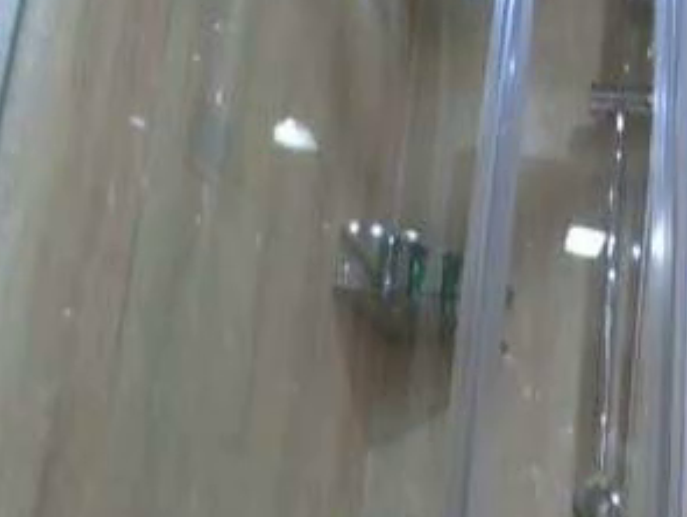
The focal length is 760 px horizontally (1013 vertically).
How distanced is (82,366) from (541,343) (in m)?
0.75

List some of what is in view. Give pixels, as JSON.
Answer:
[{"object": "chrome shower riser", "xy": [615, 236]}]

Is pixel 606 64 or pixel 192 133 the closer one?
pixel 192 133

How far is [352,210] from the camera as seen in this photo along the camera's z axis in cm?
115.3

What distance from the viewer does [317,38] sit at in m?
1.04

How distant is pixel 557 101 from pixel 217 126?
65.6 cm

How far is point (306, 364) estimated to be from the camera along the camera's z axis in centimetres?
103.9

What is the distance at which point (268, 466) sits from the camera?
950mm

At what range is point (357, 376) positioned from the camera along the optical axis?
3.865 feet

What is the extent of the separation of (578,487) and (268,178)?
1.880 ft

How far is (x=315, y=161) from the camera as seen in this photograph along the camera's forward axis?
1047mm

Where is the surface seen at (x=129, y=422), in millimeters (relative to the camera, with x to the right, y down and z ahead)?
(-201, 117, 716)

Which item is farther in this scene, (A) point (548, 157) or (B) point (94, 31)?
(A) point (548, 157)

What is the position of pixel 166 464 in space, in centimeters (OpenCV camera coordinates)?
(-17.8, 15.8, 76.6)

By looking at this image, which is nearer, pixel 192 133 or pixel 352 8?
pixel 192 133

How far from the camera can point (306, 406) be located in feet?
3.38

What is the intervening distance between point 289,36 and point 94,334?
1.392 ft

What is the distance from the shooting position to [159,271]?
29.91 inches
